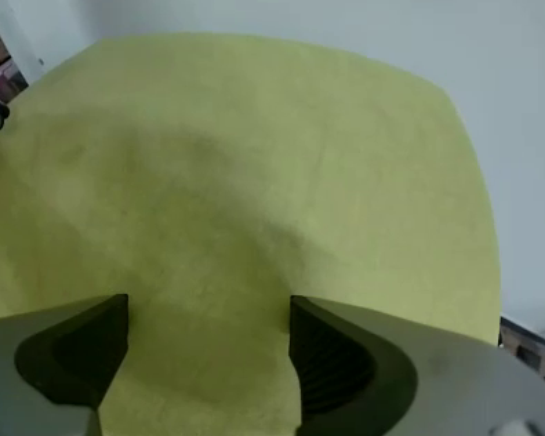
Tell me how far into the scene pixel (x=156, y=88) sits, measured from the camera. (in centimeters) 20.4 cm
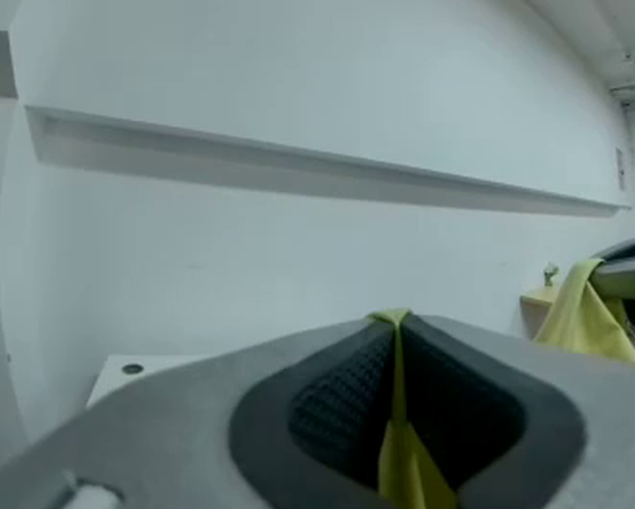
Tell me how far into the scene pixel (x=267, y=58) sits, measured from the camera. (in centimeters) 87.9 cm
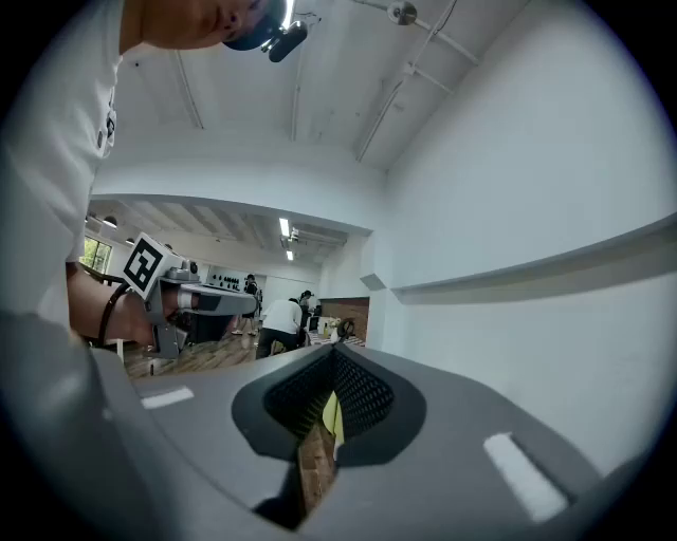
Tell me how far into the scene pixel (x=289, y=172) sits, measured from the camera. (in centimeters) 171.3 cm
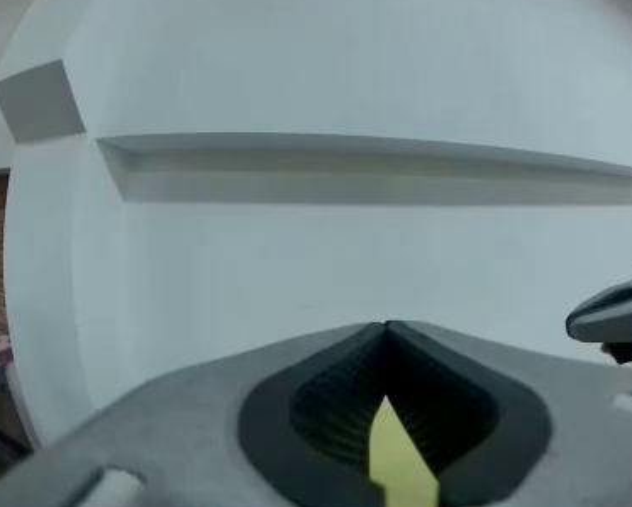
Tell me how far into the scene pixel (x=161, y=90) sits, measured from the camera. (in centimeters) 58.1 cm
